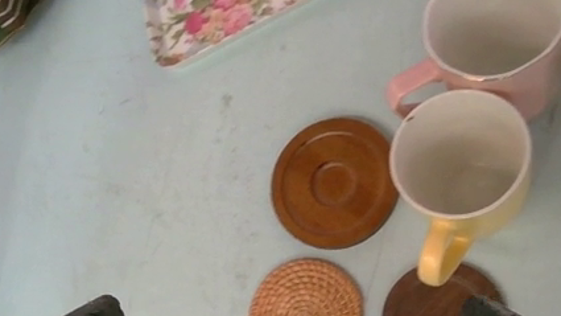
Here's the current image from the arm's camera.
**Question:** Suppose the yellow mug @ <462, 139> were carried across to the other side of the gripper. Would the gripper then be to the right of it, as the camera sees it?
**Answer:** Yes

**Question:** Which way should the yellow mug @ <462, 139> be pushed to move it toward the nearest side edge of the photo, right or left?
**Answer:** Right

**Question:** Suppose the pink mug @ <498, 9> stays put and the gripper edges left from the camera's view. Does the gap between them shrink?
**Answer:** No

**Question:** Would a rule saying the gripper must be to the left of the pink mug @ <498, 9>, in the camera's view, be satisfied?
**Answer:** Yes

